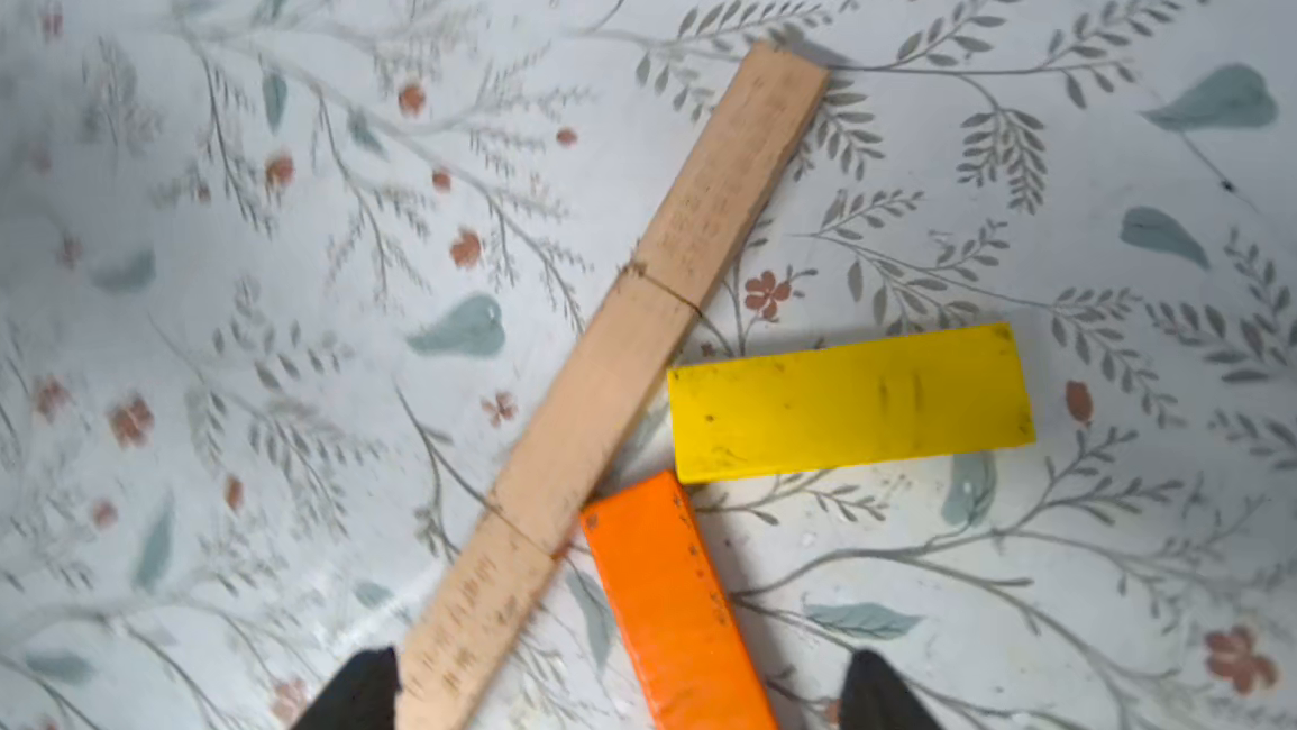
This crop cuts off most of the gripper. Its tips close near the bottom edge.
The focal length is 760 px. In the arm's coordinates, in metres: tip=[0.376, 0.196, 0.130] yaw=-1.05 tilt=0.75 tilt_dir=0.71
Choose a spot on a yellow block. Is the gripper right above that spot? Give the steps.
Yellow block: at (850, 401)
Spot straight below the gripper: (700, 589)
Gap right in the picture ≈ 0.041 m
Gap up in the picture ≈ 0.045 m
Picture right, in the arm's axes = (cos(yaw), sin(yaw)) = (cos(-1.05), sin(-1.05)) = (0.498, -0.867)
Picture up, in the arm's axes = (-sin(yaw), cos(yaw)) = (0.867, 0.498)
Move = gap right * picture right + gap up * picture up = 0.041 * (0.498, -0.867) + 0.045 * (0.867, 0.498) = (0.059, -0.013) m
Goal = tip + move = (0.376, 0.196) + (0.059, -0.013) = (0.435, 0.183) m
Length of the move = sqrt(0.059^2 + (-0.013)^2) = 0.060 m
Lined up (within 0.02 m)? 0.060 >= 0.02, so no
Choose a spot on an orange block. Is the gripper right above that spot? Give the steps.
Orange block: at (694, 674)
Spot straight below the gripper: (700, 589)
Gap right in the picture ≈ -0.003 m
Gap up in the picture ≈ -0.019 m
Picture right, in the arm's axes = (cos(yaw), sin(yaw)) = (cos(-1.05), sin(-1.05)) = (0.498, -0.867)
Picture up, in the arm's axes = (-sin(yaw), cos(yaw)) = (0.867, 0.498)
Move = gap right * picture right + gap up * picture up = -0.003 * (0.498, -0.867) + (-0.019) * (0.867, 0.498) = (-0.018, -0.007) m
Goal = tip + move = (0.376, 0.196) + (-0.018, -0.007) = (0.358, 0.189) m
Length of the move = sqrt((-0.018)^2 + (-0.007)^2) = 0.019 m
Lined up (within 0.02 m)? 0.019 < 0.02, so yes
